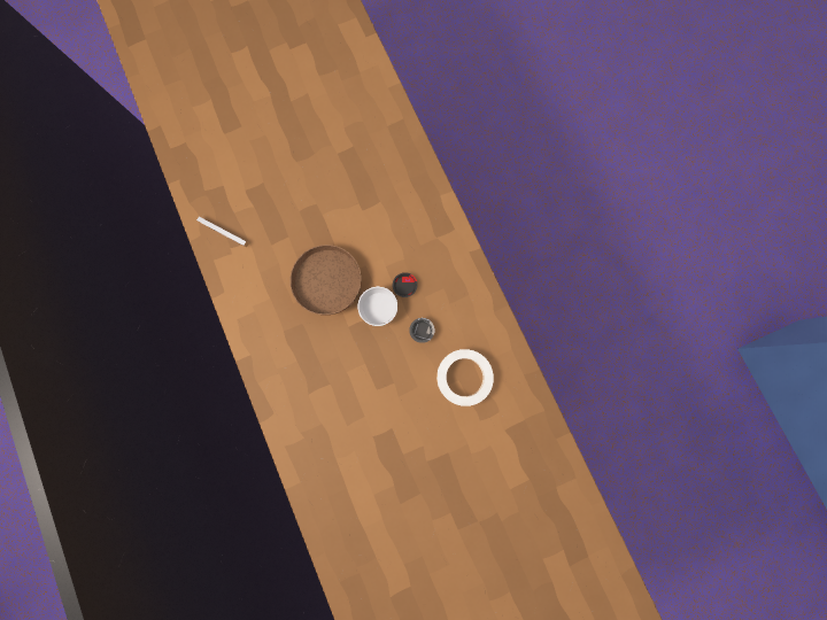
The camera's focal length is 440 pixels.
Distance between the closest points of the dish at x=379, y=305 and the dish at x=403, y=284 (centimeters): 0.9 centimeters
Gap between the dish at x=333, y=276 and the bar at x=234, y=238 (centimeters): 12.1 centimeters
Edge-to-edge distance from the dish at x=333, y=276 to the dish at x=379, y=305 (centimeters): 0.9 centimeters
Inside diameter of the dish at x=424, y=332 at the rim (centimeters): 4.2 centimeters
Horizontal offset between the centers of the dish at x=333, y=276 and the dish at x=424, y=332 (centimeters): 22.2 centimeters
